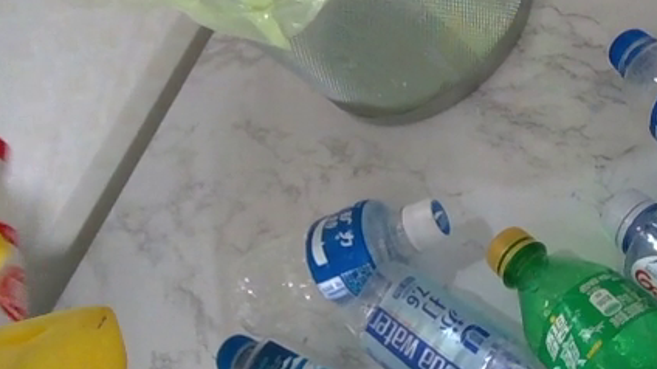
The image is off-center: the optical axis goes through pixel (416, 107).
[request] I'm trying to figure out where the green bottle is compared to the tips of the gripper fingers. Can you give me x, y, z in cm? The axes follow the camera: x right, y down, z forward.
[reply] (9.1, 7.3, 17.9)
